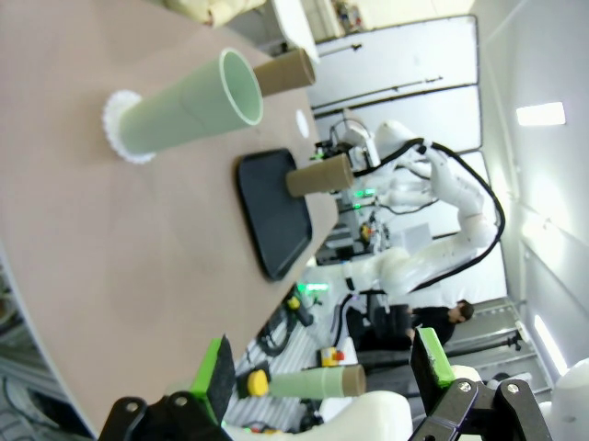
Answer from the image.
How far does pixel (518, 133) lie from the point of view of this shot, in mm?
3307
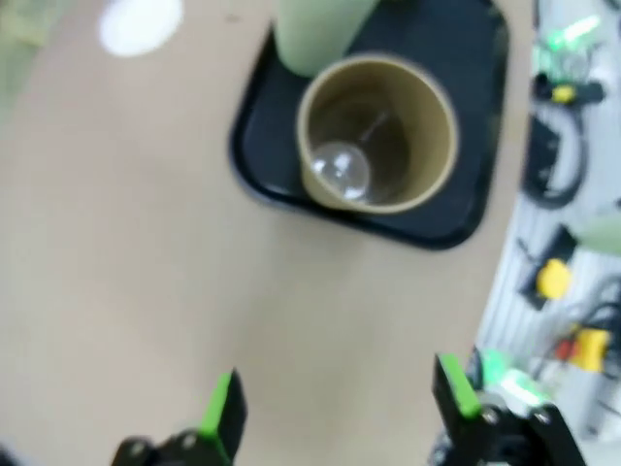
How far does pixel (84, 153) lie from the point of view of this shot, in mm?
307
